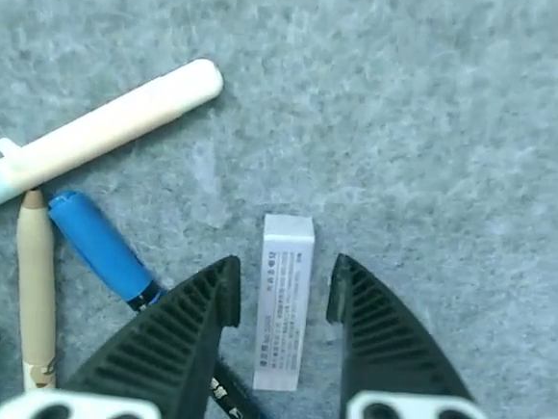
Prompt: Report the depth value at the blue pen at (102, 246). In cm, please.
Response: 14.0 centimeters

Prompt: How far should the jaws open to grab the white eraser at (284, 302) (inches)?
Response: 0.6 inches

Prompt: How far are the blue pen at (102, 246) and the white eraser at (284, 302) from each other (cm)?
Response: 6.1 centimeters

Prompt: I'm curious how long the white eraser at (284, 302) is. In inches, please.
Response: 2.4 inches

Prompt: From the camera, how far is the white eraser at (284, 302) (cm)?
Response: 13.5 centimeters

